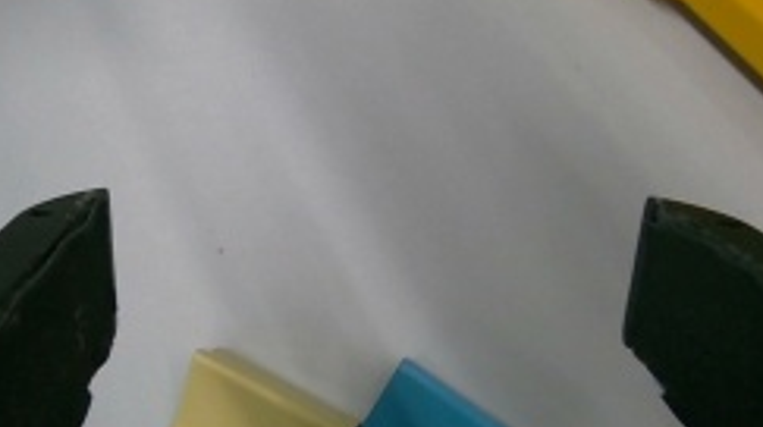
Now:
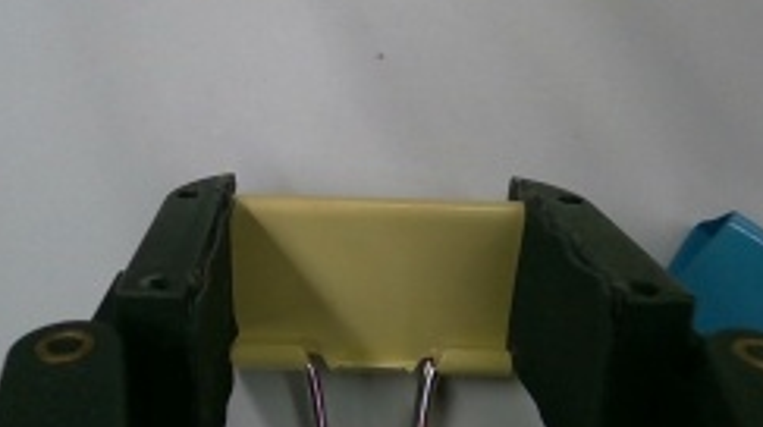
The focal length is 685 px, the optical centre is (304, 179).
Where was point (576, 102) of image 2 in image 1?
[349, 281]
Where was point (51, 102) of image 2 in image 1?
hidden
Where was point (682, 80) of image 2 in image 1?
[416, 265]
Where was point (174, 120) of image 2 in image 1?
hidden
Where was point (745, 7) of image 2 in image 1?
[457, 214]
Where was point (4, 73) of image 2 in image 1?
out of view
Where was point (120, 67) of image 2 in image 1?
hidden
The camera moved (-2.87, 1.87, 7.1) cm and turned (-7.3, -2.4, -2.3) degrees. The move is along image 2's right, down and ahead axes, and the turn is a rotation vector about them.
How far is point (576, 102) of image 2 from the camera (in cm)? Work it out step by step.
Match in image 1: (349, 281)
Lens distortion: small
Without the rotation = (349, 281) rotated by (7.3, 2.4, 2.3) degrees = (375, 195)
Disparity in x = 375 - 576 = -201 px
Pixels from centre = 375 - 304 = 71 px
Depth = (focal length * move right - pixels from centre * move ahead) / disparity = (685 * (-2.87) - 71 * 7.1) / (-201) = (-1965.95 - 504.1) / (-201) = -2470.05 / (-201) = 12.3 cm
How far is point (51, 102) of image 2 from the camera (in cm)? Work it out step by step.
Match in image 1: hidden, so can't triangulate
Depth by eye: about 13.5 cm
